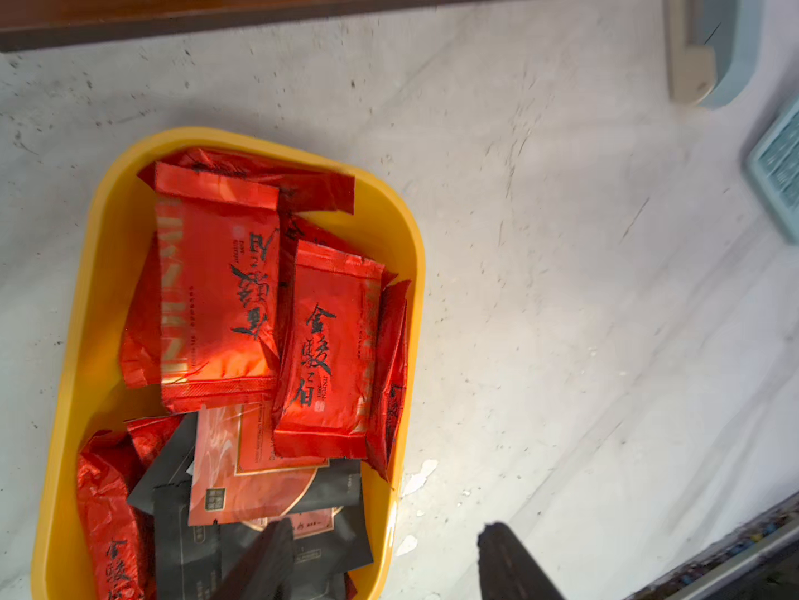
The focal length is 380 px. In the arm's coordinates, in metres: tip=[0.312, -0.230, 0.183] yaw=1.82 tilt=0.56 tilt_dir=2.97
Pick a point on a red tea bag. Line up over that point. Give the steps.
Red tea bag: pixel (328, 366)
Going straight down, the gripper lands at: (339, 437)
Gap right in the picture ≈ -0.007 m
Gap up in the picture ≈ 0.036 m
Picture right, in the arm's axes = (cos(yaw), sin(yaw)) = (cos(1.82), sin(1.82)) = (-0.247, 0.969)
Picture up, in the arm's axes = (-sin(yaw), cos(yaw)) = (-0.969, -0.247)
Move = gap right × picture right + gap up × picture up = -0.007 × (-0.247, 0.969) + 0.036 × (-0.969, -0.247) = (-0.033, -0.016) m
Goal = tip + move = (0.312, -0.230) + (-0.033, -0.016) = (0.279, -0.246) m
Length of the move = √((-0.033)² + (-0.016)²) = 0.037 m
Lined up already (within 0.02 m)? 0.037 ≥ 0.02, so no
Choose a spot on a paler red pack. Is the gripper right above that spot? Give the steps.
Paler red pack: pixel (220, 233)
Going straight down, the gripper lands at: (339, 437)
Gap right in the picture ≈ -0.059 m
Gap up in the picture ≈ 0.097 m
Picture right, in the arm's axes = (cos(yaw), sin(yaw)) = (cos(1.82), sin(1.82)) = (-0.247, 0.969)
Picture up, in the arm's axes = (-sin(yaw), cos(yaw)) = (-0.969, -0.247)
Move = gap right × picture right + gap up × picture up = -0.059 × (-0.247, 0.969) + 0.097 × (-0.969, -0.247) = (-0.079, -0.081) m
Goal = tip + move = (0.312, -0.230) + (-0.079, -0.081) = (0.233, -0.311) m
Length of the move = √((-0.079)² + (-0.081)²) = 0.113 m
Lined up (within 0.02 m)? 0.113 ≥ 0.02, so no
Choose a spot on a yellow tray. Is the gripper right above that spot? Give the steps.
Yellow tray: pixel (97, 403)
Going straight down, the gripper lands at: (339, 437)
Gap right in the picture ≈ -0.118 m
Gap up in the picture ≈ 0.021 m
Picture right, in the arm's axes = (cos(yaw), sin(yaw)) = (cos(1.82), sin(1.82)) = (-0.247, 0.969)
Picture up, in the arm's axes = (-sin(yaw), cos(yaw)) = (-0.969, -0.247)
Move = gap right × picture right + gap up × picture up = -0.118 × (-0.247, 0.969) + 0.021 × (-0.969, -0.247) = (0.009, -0.120) m
Goal = tip + move = (0.312, -0.230) + (0.009, -0.120) = (0.321, -0.350) m
Length of the move = √(0.009² + (-0.120)²) = 0.120 m
Lined up (within 0.02 m)? 0.120 ≥ 0.02, so no
